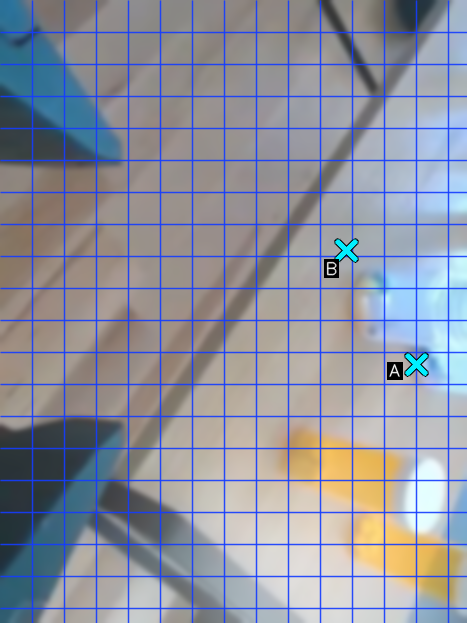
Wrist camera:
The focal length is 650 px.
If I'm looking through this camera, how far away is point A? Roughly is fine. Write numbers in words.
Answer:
thirty-four centimetres
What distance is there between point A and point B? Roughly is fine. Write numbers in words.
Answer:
eight centimetres
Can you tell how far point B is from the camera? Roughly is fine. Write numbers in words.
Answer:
thirty centimetres
